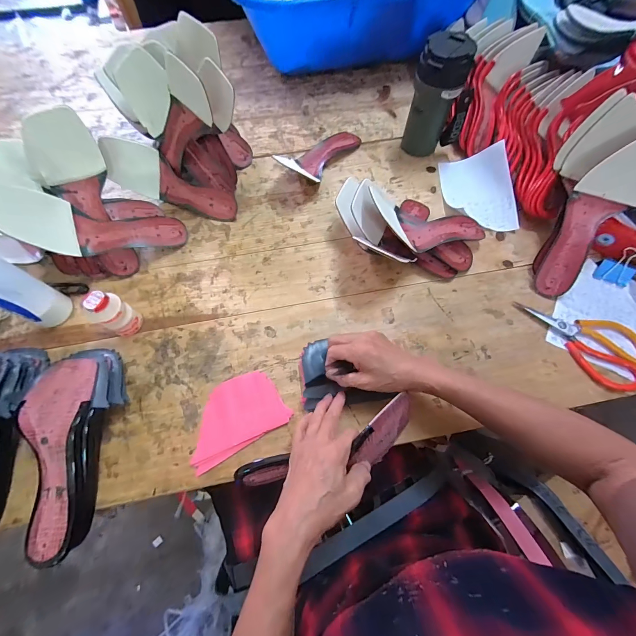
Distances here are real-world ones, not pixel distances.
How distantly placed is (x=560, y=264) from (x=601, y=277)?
0.335 ft

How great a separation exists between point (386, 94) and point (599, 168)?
510 mm

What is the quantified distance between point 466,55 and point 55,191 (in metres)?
0.70

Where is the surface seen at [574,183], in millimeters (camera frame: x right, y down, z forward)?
(423, -222, 487)

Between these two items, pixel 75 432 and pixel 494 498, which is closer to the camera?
pixel 75 432

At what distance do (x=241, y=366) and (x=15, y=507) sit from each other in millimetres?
317

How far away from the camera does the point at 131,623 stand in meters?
0.83

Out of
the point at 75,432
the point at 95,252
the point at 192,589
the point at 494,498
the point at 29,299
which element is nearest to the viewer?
the point at 75,432

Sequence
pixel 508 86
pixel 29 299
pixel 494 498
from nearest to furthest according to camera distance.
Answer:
pixel 29 299
pixel 494 498
pixel 508 86

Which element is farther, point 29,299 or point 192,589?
point 192,589

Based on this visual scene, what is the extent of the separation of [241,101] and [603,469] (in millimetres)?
937

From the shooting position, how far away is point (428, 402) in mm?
418

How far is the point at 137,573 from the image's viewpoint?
0.88 meters

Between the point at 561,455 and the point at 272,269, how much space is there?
0.46 m

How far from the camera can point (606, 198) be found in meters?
0.47

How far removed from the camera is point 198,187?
0.55 meters

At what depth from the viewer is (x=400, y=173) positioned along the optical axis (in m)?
0.62

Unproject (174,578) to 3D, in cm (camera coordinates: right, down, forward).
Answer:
(-42.1, 76.6, 86.8)

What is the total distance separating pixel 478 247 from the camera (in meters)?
0.54

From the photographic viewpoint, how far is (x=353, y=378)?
0.38 m

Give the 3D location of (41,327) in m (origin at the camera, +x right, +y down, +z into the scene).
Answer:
(-0.446, 0.016, 0.477)

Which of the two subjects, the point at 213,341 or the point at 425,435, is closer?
the point at 425,435

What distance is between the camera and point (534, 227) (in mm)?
589
